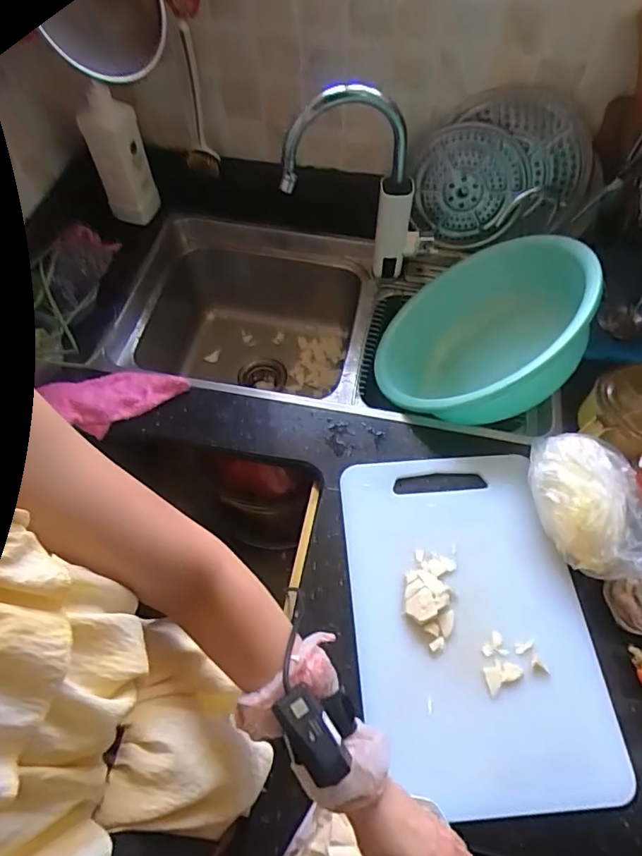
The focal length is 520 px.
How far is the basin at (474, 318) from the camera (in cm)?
89.1
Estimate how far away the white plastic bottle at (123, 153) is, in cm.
100.2
